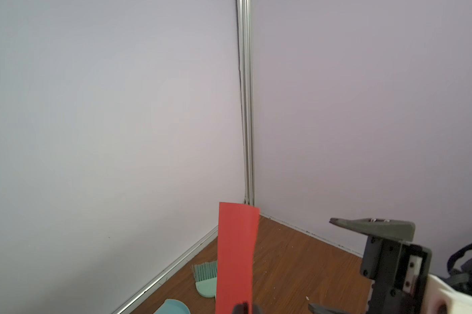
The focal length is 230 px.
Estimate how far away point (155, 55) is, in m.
0.504
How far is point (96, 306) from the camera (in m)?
0.543
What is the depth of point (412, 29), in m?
0.473
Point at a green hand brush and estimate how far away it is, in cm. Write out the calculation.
Pixel: (204, 271)
Opposite edges: (204, 263), (204, 296)
Apparent size = 296 - 263 = 33 px
Physical size ≈ 9.0 cm
Depth = focal length · physical size / apparent size = 230 · 9.0 / 33 = 62.7 cm
